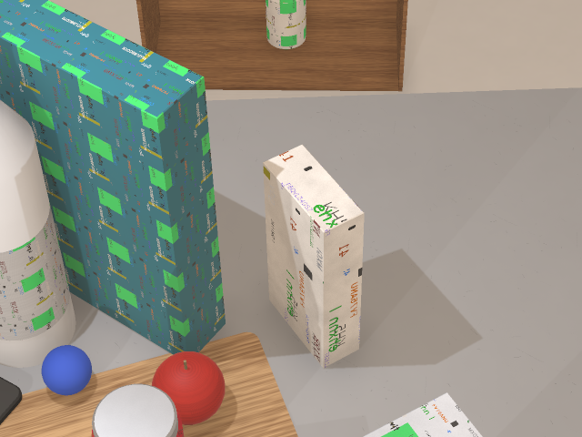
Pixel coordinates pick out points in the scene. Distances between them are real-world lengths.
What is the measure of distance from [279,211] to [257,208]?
7.82 inches

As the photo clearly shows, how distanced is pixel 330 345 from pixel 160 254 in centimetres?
17.7

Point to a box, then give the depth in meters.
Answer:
(120,170), 1.021 meters

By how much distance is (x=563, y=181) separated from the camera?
1305 mm

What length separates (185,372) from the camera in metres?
1.090

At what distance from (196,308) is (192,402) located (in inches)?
3.41

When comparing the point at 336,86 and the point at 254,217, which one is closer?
the point at 254,217

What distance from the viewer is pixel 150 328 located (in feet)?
3.823

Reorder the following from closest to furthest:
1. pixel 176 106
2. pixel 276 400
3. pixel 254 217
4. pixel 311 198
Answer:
pixel 176 106, pixel 311 198, pixel 276 400, pixel 254 217

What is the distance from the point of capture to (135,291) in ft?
3.731

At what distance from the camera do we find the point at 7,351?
3.774 ft

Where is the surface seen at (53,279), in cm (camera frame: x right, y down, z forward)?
(-20.0, 5.2, 111.5)

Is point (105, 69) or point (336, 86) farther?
point (336, 86)

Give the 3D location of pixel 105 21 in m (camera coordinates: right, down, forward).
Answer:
(-0.409, -0.435, 2.929)

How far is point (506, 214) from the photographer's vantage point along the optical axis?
1.277 metres

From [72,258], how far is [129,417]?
9.45 inches

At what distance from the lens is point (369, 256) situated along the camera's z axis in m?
1.245

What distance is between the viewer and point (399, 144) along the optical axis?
1343mm
